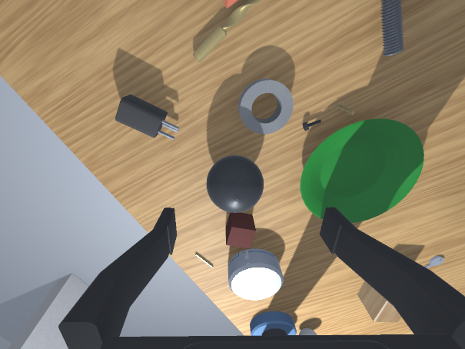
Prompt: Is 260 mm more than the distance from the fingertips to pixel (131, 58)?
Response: yes

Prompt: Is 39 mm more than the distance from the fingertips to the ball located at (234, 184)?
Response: no

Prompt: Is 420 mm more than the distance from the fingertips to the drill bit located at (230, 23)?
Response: yes

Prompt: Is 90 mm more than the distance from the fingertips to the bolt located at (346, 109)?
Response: no

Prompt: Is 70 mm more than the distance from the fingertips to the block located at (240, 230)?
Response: no

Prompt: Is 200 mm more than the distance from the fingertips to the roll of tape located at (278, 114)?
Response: yes

